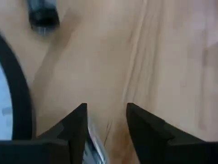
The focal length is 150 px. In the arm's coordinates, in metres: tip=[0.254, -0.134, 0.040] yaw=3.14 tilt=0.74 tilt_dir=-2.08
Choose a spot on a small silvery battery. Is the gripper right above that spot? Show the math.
Small silvery battery: at (96, 142)
Spot straight below the gripper: (88, 113)
Error right in the image ≈ 0.008 m
Error up in the image ≈ -0.027 m
Image right, in the arm's axes = (cos(yaw), sin(yaw)) = (cos(3.14), sin(3.14)) = (-1.000, 0.002)
Image up, in the arm's axes = (-sin(yaw), cos(yaw)) = (-0.002, -1.000)
Move = error right · image right + error up · image up = 0.008 · (-1.000, 0.002) + (-0.027) · (-0.002, -1.000) = (-0.008, 0.027) m
Target = tip + move = (0.254, -0.134) + (-0.008, 0.027) = (0.246, -0.107) m
Distance to move = √((-0.008)² + 0.027²) = 0.028 m
Lined up (within 0.02 m)? 0.028 ≥ 0.02, so no
